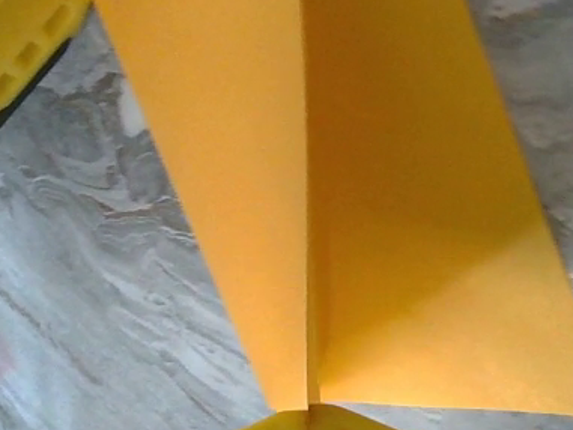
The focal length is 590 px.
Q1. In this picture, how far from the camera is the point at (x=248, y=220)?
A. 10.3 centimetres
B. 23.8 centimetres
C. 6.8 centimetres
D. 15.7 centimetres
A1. D.

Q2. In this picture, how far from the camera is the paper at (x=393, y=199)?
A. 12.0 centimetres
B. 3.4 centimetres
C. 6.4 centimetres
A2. A.

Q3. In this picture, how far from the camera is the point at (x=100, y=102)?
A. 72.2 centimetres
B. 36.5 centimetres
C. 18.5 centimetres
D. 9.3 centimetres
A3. C.

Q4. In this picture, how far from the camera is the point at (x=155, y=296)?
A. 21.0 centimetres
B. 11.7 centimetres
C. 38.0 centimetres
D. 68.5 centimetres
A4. A.

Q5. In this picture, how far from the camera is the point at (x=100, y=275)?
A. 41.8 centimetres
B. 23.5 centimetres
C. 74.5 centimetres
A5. B.

